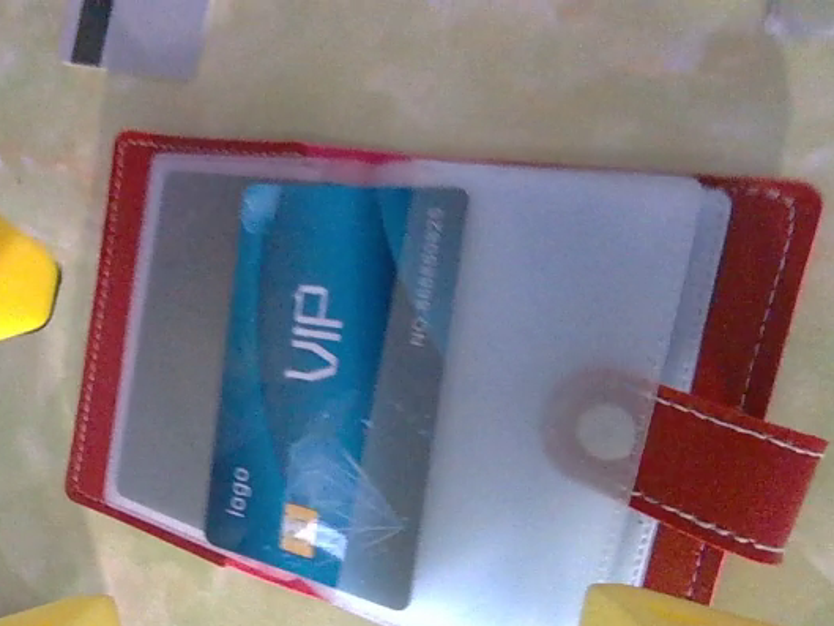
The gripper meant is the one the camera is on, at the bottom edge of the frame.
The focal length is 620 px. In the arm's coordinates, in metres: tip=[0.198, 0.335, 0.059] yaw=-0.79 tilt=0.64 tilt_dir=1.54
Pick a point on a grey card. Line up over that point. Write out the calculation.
Grey card: at (139, 32)
Where the gripper would land: (423, 565)
Error right in the picture ≈ -0.083 m
Error up in the picture ≈ 0.137 m
Picture right, in the arm's axes = (cos(yaw), sin(yaw)) = (cos(-0.79), sin(-0.79)) = (0.704, -0.710)
Picture up, in the arm's axes = (-sin(yaw), cos(yaw)) = (0.710, 0.704)
Move = error right * picture right + error up * picture up = -0.083 * (0.704, -0.710) + 0.137 * (0.710, 0.704) = (0.039, 0.155) m
Target = tip + move = (0.198, 0.335) + (0.039, 0.155) = (0.237, 0.490) m
Length of the move = sqrt(0.039^2 + 0.155^2) = 0.160 m
Lined up to begin with (within 0.02 m)? 0.160 >= 0.02, so no
